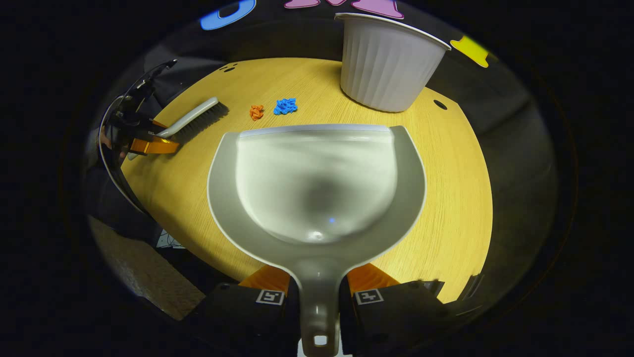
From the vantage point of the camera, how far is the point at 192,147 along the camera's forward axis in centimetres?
25.2

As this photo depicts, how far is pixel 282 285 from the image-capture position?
8.0 centimetres

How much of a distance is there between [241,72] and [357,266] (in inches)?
25.83

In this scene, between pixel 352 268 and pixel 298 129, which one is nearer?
pixel 352 268

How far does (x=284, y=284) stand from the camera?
0.082 m

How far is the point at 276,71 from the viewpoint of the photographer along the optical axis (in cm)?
36.6

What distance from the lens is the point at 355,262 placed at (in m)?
0.101

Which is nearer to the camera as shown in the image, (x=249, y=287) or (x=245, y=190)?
(x=249, y=287)

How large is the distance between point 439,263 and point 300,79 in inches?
21.63

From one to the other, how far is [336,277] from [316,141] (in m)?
0.151

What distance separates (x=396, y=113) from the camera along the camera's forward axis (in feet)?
0.949

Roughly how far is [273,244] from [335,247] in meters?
0.056

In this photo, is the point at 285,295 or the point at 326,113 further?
the point at 326,113

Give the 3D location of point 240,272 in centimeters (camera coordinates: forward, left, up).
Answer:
(16.6, 10.7, -14.1)

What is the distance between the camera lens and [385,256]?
17.8 centimetres

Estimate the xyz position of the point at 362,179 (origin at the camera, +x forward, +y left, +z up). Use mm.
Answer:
(165, -48, 4)

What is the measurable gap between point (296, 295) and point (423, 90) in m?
0.606

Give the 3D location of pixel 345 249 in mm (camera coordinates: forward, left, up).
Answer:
(126, -24, -66)

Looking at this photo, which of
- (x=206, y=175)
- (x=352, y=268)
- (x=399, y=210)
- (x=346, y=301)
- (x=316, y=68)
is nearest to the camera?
(x=346, y=301)

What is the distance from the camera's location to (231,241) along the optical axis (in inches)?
4.02

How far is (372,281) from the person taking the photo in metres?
0.081

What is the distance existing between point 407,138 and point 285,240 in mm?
177

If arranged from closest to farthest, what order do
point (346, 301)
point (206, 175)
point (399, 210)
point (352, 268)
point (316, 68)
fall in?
point (346, 301) → point (352, 268) → point (399, 210) → point (206, 175) → point (316, 68)
